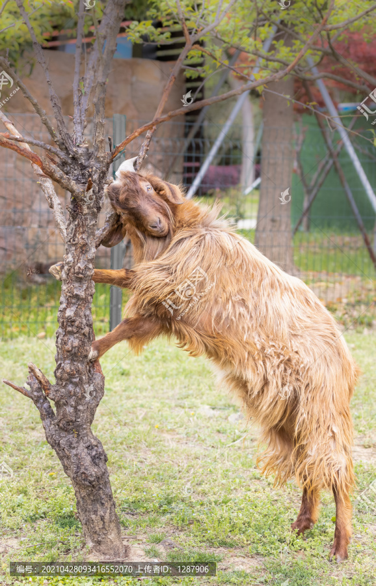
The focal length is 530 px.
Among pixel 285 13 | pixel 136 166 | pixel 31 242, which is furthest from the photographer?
pixel 31 242

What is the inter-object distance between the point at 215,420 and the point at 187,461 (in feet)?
2.68

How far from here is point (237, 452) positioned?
167 inches

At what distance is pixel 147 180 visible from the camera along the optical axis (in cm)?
317

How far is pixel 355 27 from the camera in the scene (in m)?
6.01

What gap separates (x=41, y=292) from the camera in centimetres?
802

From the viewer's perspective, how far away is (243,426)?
466 centimetres

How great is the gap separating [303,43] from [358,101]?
31.7 ft

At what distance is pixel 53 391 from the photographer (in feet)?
8.71

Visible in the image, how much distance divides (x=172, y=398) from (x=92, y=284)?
2.87 metres

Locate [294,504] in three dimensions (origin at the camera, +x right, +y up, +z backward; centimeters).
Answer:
(71, -141, -353)

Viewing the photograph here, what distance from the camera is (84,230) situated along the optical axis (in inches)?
102

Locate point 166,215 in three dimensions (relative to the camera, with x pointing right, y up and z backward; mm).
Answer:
(-126, 464, -3160)

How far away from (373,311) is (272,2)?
507 centimetres

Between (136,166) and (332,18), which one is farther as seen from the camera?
(332,18)

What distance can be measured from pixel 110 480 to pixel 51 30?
6559 mm

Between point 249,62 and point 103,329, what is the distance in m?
4.08

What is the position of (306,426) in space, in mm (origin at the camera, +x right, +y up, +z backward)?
(667, -751, -2977)

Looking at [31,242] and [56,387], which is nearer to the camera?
[56,387]

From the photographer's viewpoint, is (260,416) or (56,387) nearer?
(56,387)

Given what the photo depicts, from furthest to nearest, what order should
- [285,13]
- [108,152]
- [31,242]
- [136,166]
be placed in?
1. [31,242]
2. [285,13]
3. [136,166]
4. [108,152]

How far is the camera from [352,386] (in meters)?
3.18

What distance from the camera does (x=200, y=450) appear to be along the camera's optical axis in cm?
424
